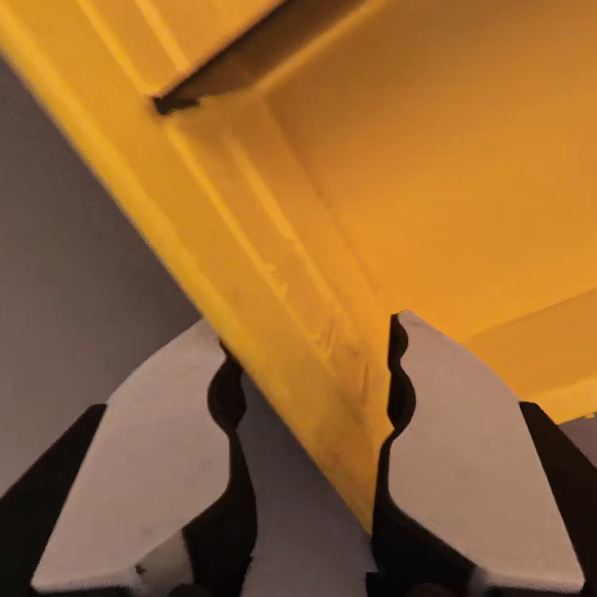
Operator: How far into the scene is the spot at pixel (388,278), counting from the camera?
Robot: I'd say 195 millimeters.
Operator: Compared with the spot at pixel (562,514), is the spot at pixel (248,337) farther from the camera?
Robot: Yep.
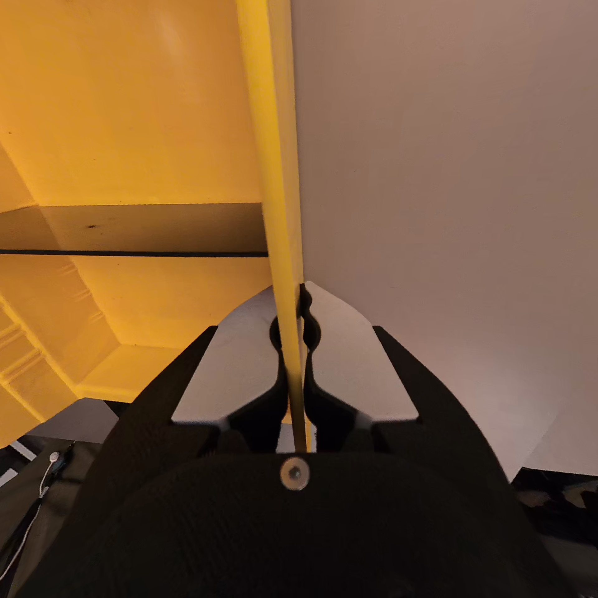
Operator: How far into the scene is the spot at pixel (525,307), counting from the camera?
Robot: I'd say 161 millimeters.
Operator: Compared with the spot at pixel (221,56), is the spot at pixel (408,256) farther from the camera?
Robot: Yep.
